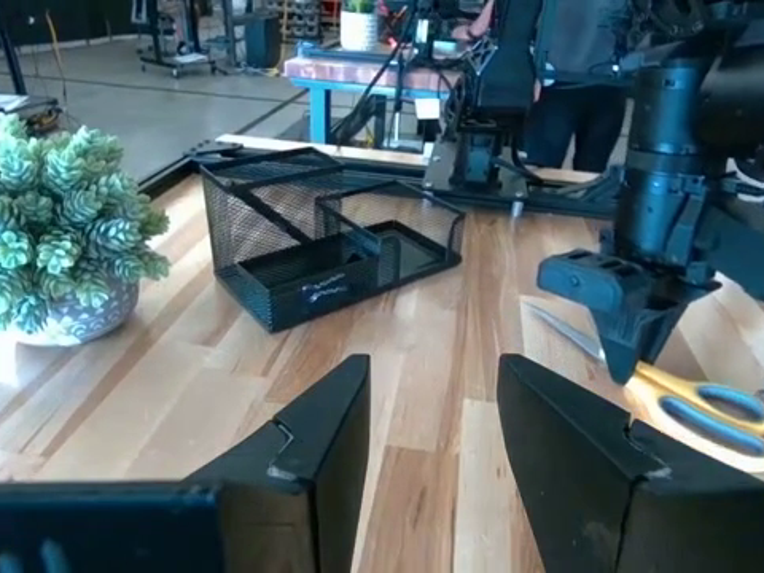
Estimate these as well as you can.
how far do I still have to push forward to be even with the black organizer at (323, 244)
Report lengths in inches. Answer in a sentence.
The forward distance from the fingertips along the tool axis to the black organizer at (323, 244) is 13.6 in.
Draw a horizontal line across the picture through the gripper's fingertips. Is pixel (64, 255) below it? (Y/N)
N.
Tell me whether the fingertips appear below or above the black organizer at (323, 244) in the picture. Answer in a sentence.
The fingertips appear below the black organizer at (323, 244) in the picture.
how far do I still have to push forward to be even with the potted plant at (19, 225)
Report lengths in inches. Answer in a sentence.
The forward distance from the fingertips along the tool axis to the potted plant at (19, 225) is 7.3 in.
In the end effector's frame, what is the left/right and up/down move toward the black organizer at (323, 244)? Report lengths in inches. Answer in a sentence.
To line the gripper up with the black organizer at (323, 244) in its own frame, it should move 3.0 in left and 2.4 in down.
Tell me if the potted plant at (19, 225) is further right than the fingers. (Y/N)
N.
